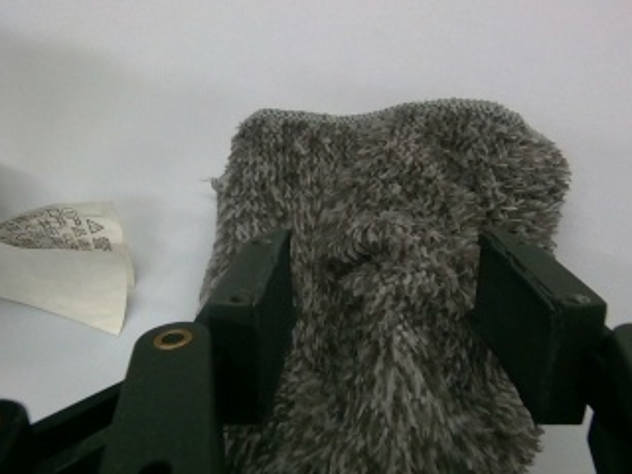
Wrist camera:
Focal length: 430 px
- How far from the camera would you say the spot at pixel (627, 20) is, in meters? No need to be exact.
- 0.18 meters.
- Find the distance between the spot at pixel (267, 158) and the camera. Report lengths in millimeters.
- 140 millimeters.
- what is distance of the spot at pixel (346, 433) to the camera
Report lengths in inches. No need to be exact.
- 3 inches.
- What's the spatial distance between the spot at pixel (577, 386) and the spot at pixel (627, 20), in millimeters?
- 195 millimeters.
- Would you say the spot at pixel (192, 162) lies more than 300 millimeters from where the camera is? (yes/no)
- No.
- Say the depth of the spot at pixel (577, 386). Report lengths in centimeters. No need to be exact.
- 7 centimeters.
